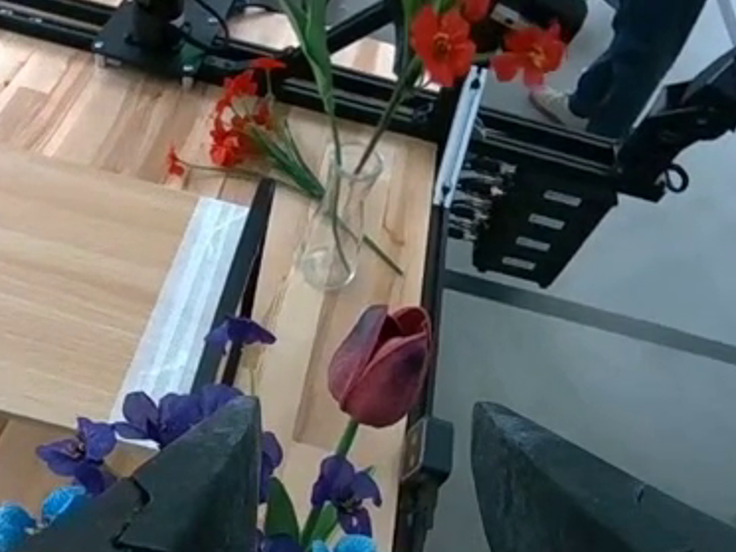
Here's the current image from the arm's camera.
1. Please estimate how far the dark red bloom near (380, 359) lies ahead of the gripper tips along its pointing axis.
11.2 cm.
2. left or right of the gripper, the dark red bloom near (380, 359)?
Right.
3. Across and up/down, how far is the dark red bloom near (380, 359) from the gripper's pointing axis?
1.2 cm right, 3.5 cm down.
